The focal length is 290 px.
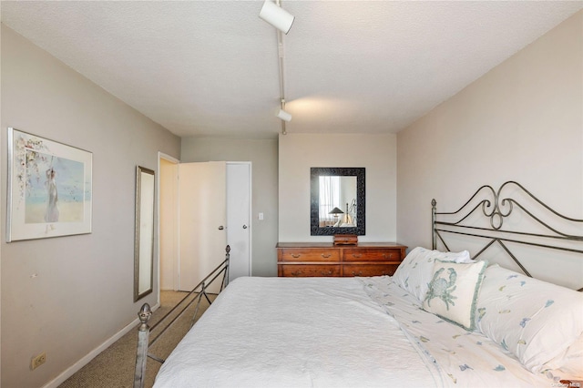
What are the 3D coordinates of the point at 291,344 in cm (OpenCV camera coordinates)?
(0, 78, 148)

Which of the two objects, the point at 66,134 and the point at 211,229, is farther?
the point at 211,229

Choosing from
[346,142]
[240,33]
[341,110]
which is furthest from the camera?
[346,142]

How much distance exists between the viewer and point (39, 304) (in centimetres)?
201

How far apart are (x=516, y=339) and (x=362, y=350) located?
73 cm

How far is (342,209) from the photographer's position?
4.21m

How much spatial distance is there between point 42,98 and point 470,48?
299 cm

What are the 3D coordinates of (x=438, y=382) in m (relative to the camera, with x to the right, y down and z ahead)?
(0.61, 0.79, 1.19)

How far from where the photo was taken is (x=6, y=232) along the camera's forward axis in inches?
69.8

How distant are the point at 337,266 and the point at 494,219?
199 centimetres

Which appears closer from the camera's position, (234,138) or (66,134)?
(66,134)

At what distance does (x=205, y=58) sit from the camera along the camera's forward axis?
6.80 feet

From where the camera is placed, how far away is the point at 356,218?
4.21 meters

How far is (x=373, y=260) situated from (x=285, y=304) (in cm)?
206

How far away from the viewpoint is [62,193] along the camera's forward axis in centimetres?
219

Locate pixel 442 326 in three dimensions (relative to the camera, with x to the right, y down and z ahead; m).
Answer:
(0.89, 0.78, 1.69)

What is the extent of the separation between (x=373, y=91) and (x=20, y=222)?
2.89 metres

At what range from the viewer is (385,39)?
1.83 metres

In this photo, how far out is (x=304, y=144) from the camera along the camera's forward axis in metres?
4.23

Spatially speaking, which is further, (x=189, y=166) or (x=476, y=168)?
(x=189, y=166)

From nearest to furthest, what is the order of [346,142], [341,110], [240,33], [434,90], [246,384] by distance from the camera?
[246,384]
[240,33]
[434,90]
[341,110]
[346,142]

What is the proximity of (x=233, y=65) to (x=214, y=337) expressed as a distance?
6.09 feet

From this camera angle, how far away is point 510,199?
6.61 feet
